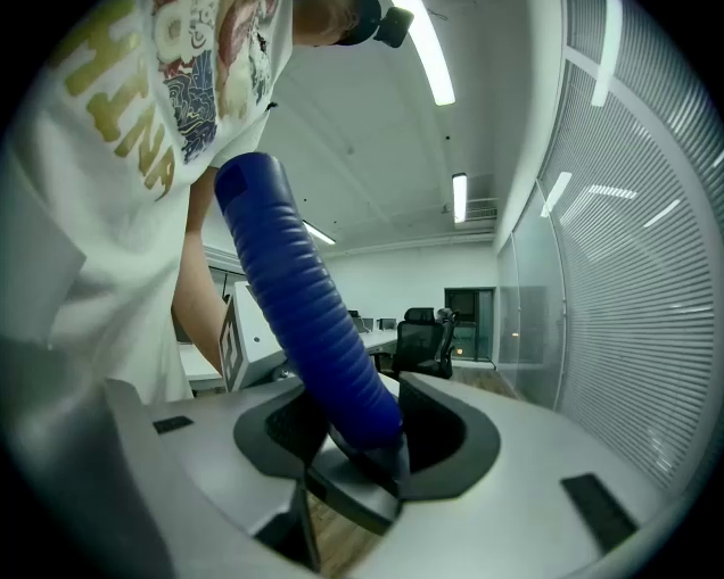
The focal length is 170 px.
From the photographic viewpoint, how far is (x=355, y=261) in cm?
516.5

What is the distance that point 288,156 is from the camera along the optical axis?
2.510 metres

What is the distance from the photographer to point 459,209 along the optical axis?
8.569 feet

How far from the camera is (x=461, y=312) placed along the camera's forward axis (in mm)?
3873

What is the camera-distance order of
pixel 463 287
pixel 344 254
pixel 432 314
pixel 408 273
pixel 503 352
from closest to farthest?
pixel 432 314 → pixel 503 352 → pixel 463 287 → pixel 408 273 → pixel 344 254

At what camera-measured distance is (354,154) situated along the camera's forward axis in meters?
2.510

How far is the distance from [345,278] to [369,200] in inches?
94.01

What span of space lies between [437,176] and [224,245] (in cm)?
468.2

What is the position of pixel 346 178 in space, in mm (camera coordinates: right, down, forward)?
(-318, -2242, 3090)

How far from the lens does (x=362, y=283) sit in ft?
16.242

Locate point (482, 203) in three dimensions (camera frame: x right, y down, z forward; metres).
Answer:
(2.561, -1.858, 2.982)

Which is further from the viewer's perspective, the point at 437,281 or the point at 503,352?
the point at 437,281

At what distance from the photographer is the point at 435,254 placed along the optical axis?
4.085 m

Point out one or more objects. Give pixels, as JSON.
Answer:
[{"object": "blue grip", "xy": [311, 317]}]

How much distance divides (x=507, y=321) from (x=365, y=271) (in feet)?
12.052

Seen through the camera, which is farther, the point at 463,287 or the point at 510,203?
the point at 463,287

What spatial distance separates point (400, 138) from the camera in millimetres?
2134

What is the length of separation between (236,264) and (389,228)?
13.946 ft
